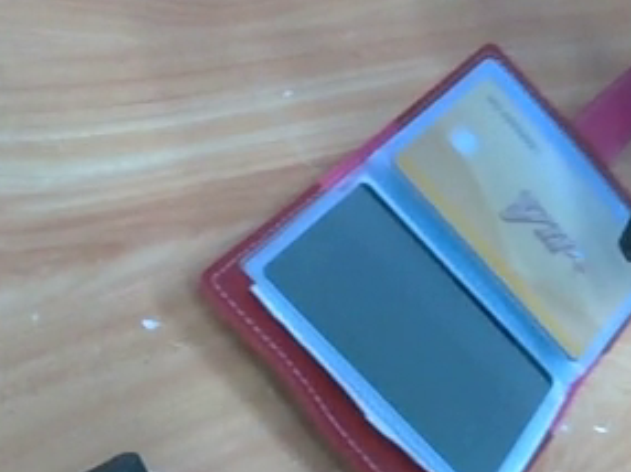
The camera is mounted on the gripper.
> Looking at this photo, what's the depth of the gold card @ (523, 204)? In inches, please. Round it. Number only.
12
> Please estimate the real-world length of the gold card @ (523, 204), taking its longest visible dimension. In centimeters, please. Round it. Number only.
9
